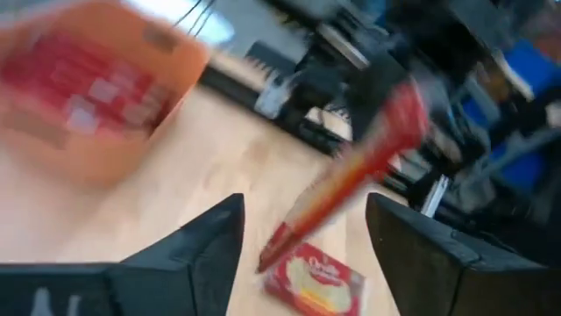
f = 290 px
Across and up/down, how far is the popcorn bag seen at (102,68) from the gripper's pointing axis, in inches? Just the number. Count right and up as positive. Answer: -9.2, 1.7
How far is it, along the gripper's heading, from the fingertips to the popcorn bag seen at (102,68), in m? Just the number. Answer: 0.267
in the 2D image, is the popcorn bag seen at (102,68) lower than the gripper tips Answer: no
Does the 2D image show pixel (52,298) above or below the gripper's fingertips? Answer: below
